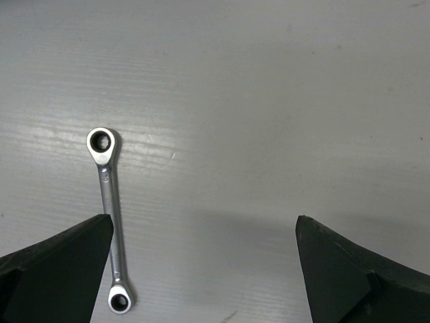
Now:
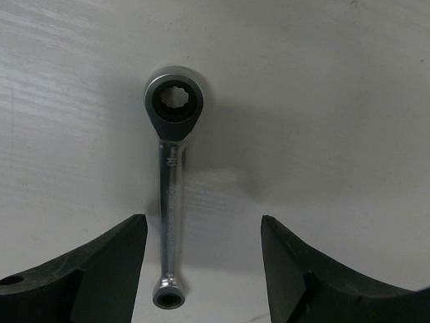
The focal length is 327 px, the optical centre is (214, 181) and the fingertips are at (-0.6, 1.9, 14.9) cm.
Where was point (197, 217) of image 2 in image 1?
[131, 223]
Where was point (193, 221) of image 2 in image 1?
[131, 227]
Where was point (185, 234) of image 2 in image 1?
[127, 239]
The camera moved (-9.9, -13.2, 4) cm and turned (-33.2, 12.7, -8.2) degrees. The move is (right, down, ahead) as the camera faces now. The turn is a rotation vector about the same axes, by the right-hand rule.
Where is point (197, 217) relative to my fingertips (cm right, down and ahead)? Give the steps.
In image 1: (131, 223)
Lens distortion: small
With the camera's turn undone = (131, 223) rotated by (33.2, -12.7, 8.2) degrees = (39, -6)
Shift in y = -6 - 217 = -223 px
Pixels from centre = -6 - 181 = -187 px
Depth = (focal length * move down - pixels from centre * move ahead) / shift = (327 * (-13.2) - (-187) * 4) / (-223) = (-4316.4 - (-748)) / (-223) = -3568.4 / (-223) = 16.0 cm
Right of the camera = (x - centre x) * depth / focal length = (197 - 214) * 16.0 / 327 = -0.8 cm
Down from the camera = (y - centre y) * depth / focal length = (217 - 181) * 16.0 / 327 = 1.8 cm
From the fingertips = (right, down, depth) - fingertips = (-0.8, 1.8, 16.0) - (-0.6, 1.9, 14.9) = (-0.2, -0.1, 1.1) cm
Between the fingers? maybe
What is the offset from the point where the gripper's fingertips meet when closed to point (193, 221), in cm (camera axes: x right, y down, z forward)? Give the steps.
In image 1: (131, 227)
Lens distortion: small
With the camera's turn undone = (131, 227) rotated by (33.2, -12.7, 8.2) degrees = (40, -1)
Shift in y = -1 - 221 = -222 px
Pixels from centre = -1 - 181 = -182 px
Depth = (focal length * move down - pixels from centre * move ahead) / shift = (327 * (-13.2) - (-182) * 4) / (-222) = (-4316.4 - (-728)) / (-222) = -3588.4 / (-222) = 16.2 cm
Right of the camera = (x - centre x) * depth / focal length = (193 - 214) * 16.2 / 327 = -1.0 cm
Down from the camera = (y - centre y) * depth / focal length = (221 - 181) * 16.2 / 327 = 2.0 cm
From the fingertips = (right, down, depth) - fingertips = (-1.0, 2.0, 16.2) - (-0.6, 1.9, 14.9) = (-0.4, 0.1, 1.3) cm
Between the fingers? maybe
